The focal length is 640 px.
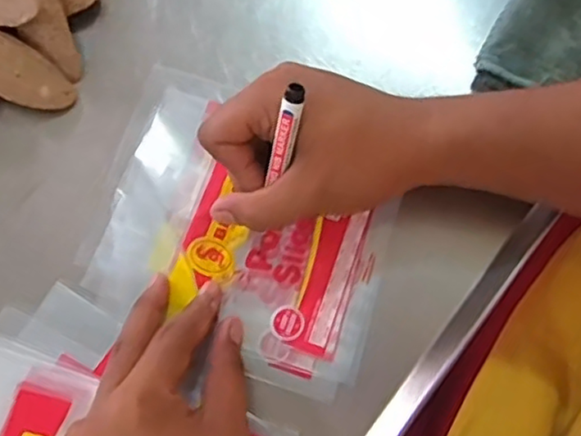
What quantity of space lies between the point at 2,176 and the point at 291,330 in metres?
0.235

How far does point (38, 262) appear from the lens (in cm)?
42.1

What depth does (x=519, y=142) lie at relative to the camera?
1.176 ft

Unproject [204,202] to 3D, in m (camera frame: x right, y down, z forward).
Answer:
(-0.058, -0.011, 0.430)

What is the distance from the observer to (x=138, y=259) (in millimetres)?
416

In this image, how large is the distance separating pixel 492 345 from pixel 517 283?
0.051 meters

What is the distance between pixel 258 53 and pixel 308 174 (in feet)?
0.466

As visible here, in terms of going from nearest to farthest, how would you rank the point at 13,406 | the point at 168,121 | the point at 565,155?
1. the point at 565,155
2. the point at 13,406
3. the point at 168,121

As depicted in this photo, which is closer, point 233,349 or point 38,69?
point 233,349

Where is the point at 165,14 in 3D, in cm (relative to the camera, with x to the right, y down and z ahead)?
(-9.2, -15.0, 46.9)

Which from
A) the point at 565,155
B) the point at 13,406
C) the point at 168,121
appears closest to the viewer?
the point at 565,155

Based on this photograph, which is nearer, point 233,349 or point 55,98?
point 233,349

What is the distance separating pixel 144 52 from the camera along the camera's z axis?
1.523ft

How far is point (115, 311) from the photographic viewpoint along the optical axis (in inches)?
15.89

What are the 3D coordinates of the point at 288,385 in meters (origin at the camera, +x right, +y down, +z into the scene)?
(-0.001, 0.105, 0.398)

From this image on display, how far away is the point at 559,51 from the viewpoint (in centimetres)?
44.0

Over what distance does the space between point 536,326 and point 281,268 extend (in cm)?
20.8

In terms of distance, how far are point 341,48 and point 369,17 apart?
0.033 metres

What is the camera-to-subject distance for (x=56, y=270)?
41.7 centimetres

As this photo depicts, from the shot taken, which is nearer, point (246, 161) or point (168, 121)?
point (246, 161)

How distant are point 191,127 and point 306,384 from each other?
0.190 meters

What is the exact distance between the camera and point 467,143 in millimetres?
360

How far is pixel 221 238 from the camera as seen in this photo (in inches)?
16.63
